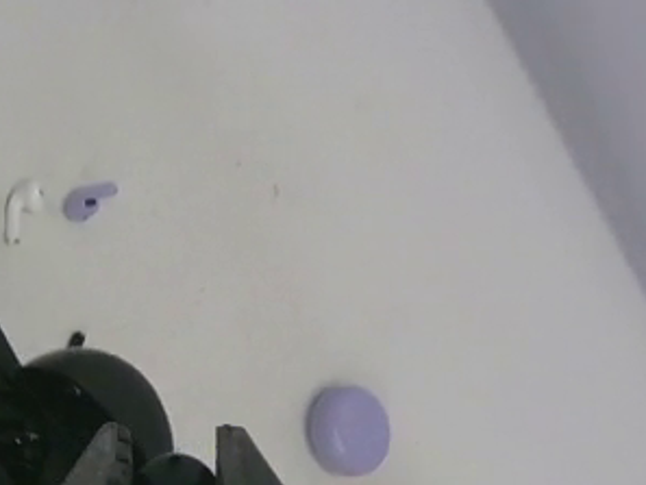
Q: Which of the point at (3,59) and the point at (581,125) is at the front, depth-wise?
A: The point at (3,59).
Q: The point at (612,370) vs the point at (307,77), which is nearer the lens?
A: The point at (307,77).
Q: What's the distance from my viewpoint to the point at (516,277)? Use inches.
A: 24.4in.
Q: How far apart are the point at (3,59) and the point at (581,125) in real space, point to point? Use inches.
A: 18.5in.
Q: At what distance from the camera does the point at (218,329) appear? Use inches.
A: 17.2in.
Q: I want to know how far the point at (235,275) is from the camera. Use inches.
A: 17.9in.
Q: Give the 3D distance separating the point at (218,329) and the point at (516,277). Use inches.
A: 10.3in.
